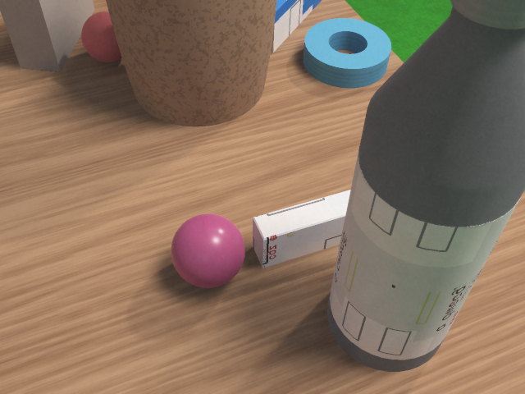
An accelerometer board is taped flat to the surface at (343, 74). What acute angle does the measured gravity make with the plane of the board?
0°
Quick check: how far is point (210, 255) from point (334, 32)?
25.6 centimeters
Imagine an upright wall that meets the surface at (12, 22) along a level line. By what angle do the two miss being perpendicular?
90°
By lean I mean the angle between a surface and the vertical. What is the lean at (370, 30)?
90°
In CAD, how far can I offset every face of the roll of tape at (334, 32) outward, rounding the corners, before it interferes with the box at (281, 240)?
13.3 centimeters
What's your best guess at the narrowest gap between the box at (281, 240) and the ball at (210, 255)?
0.9 centimeters
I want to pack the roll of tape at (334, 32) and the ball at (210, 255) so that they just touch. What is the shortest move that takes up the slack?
17.8 centimeters
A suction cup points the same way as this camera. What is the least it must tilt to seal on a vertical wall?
49°
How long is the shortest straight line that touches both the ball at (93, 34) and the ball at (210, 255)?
19.1 centimeters
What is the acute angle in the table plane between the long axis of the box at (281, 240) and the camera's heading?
68°
